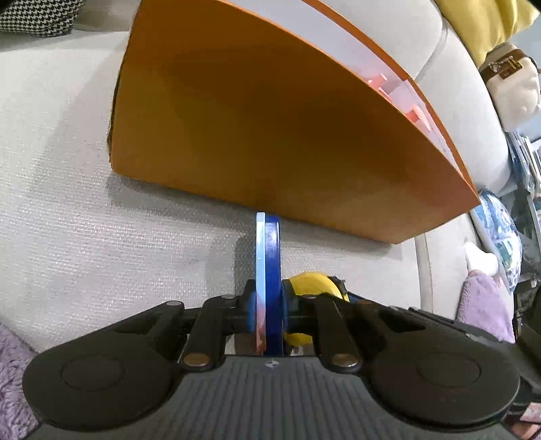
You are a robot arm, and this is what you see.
Report the depth value at the surface at x=373, y=76.
[A] 27 cm
[B] 47 cm
[A]
From where this photo was taken, how far away is the surface at x=93, y=188?
[A] 3 cm
[B] 13 cm
[C] 7 cm
[D] 26 cm
[B]
Say which is nearer to the lens: the surface at x=221, y=196 or the surface at x=380, y=316.
[A] the surface at x=221, y=196
[B] the surface at x=380, y=316
[B]
